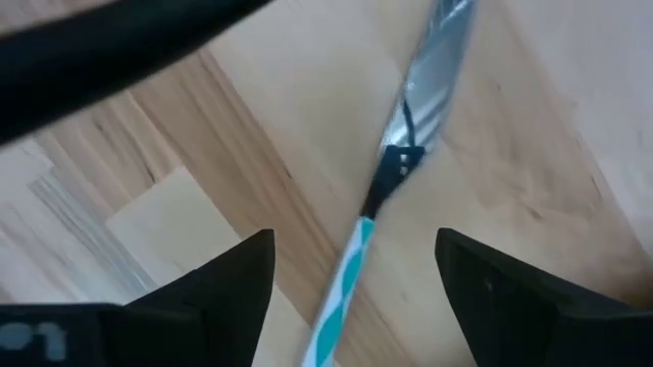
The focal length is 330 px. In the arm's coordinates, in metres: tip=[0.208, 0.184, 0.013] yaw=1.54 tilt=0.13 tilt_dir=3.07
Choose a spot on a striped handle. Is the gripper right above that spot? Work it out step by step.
Striped handle: at (342, 291)
Going straight down, the gripper lands at: (355, 224)
Error right in the picture ≈ -0.004 m
Error up in the picture ≈ -0.029 m
Picture right, in the arm's axes = (cos(yaw), sin(yaw)) = (cos(1.54), sin(1.54)) = (0.031, 1.000)
Picture up, in the arm's axes = (-sin(yaw), cos(yaw)) = (-1.000, 0.031)
Move = error right * picture right + error up * picture up = -0.004 * (0.031, 1.000) + (-0.029) * (-1.000, 0.031) = (0.029, -0.005) m
Goal = tip + move = (0.208, 0.184) + (0.029, -0.005) = (0.237, 0.179) m
Distance to move = sqrt(0.029^2 + (-0.005)^2) = 0.029 m
Lined up (within 0.02 m)? 0.029 >= 0.02, so no
